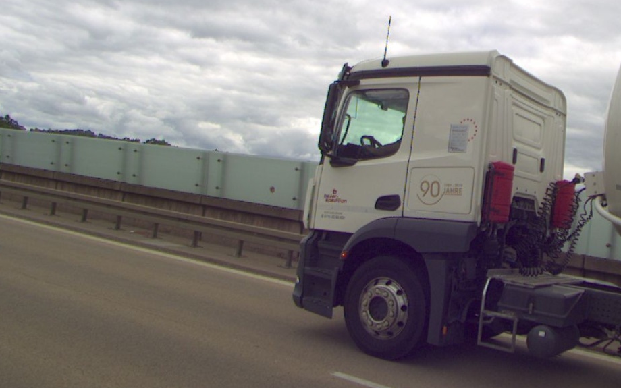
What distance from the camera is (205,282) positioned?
34.0 feet

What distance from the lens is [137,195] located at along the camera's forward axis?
17.6 metres

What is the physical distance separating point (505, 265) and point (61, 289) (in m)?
5.29

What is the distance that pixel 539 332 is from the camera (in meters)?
6.15

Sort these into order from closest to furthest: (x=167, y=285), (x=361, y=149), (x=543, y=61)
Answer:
(x=543, y=61) → (x=361, y=149) → (x=167, y=285)

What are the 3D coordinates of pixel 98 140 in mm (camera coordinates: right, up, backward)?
(-5432, 1329, -18675)

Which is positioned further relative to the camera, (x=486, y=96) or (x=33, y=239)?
(x=33, y=239)

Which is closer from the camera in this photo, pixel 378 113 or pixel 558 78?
pixel 558 78

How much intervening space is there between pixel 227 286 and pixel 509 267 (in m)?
5.15

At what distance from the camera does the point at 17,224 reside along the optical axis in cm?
1576

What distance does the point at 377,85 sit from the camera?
263 inches

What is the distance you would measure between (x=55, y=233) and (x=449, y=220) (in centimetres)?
1074

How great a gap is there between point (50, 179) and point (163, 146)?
4821 mm

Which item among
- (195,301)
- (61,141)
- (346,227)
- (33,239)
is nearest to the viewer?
(346,227)

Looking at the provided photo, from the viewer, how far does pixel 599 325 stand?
5258 millimetres

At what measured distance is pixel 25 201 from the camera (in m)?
18.9

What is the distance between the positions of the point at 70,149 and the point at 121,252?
7.43 m

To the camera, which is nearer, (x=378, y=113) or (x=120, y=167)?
(x=378, y=113)

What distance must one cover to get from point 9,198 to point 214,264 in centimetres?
1129

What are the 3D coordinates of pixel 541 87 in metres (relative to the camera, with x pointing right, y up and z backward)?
(2.14, 0.96, -5.98)

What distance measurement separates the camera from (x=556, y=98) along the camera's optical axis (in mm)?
6324

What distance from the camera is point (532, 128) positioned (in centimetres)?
585

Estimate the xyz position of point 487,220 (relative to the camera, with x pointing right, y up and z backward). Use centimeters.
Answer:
(163, -23, -597)
